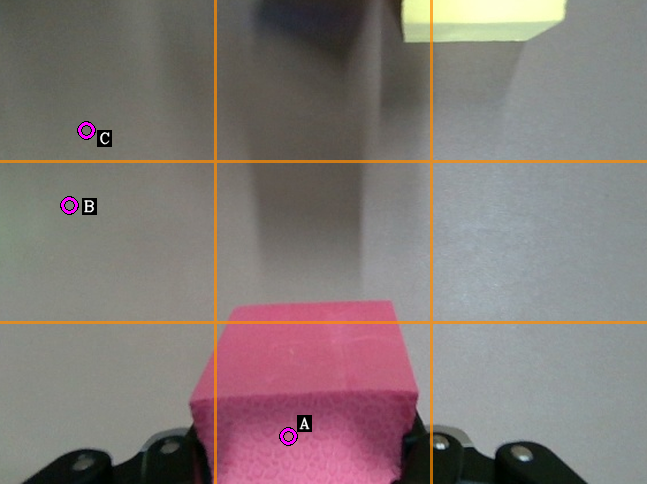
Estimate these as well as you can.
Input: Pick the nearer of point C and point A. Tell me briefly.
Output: Looks like point A.
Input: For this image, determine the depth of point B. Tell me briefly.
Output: The depth is 30.1 centimetres.
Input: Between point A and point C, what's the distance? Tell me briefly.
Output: It comes to 24.9 centimetres.
